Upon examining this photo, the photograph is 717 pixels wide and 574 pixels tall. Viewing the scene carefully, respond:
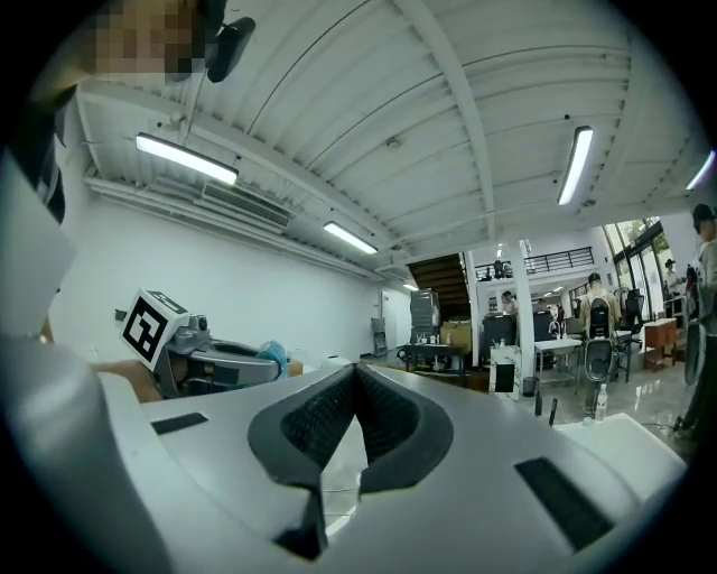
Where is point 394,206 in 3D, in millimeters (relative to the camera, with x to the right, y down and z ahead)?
(525, -1142, 2343)

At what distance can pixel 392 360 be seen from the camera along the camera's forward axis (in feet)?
13.126

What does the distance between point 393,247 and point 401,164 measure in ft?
4.812

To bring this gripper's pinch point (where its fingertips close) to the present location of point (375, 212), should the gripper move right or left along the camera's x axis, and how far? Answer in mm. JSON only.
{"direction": "right", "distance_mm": 262}

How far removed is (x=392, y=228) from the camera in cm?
291.0

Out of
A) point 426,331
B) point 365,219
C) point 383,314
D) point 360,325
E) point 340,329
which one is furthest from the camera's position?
point 383,314

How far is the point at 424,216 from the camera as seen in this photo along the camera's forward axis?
252.9 cm

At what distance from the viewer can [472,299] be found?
3.092 m

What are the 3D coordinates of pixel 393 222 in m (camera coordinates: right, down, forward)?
(0.582, -1.041, 2.735)

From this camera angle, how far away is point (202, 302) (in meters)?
1.960

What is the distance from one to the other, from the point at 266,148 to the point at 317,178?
672mm

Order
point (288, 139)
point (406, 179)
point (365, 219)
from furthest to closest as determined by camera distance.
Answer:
point (365, 219)
point (406, 179)
point (288, 139)

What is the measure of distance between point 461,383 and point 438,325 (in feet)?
4.544

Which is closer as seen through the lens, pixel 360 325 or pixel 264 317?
pixel 264 317

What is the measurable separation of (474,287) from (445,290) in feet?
3.694

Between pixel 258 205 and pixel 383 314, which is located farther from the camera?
pixel 383 314

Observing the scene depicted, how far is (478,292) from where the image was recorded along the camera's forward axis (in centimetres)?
363.9

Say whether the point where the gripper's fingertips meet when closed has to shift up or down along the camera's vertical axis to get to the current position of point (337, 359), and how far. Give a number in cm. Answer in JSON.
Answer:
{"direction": "down", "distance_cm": 151.6}

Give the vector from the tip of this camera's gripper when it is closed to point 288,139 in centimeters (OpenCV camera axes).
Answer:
(-69.6, -148.3, 118.8)

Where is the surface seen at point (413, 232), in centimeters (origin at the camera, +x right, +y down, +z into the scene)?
(101.9, -95.9, 300.1)

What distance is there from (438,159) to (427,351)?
9.240 ft

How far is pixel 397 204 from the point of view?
2290 mm

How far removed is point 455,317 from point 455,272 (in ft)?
3.576

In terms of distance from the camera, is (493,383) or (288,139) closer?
(288,139)

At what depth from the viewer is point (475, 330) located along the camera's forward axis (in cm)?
281.5

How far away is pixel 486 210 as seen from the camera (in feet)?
6.366

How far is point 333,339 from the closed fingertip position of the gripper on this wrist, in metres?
3.878
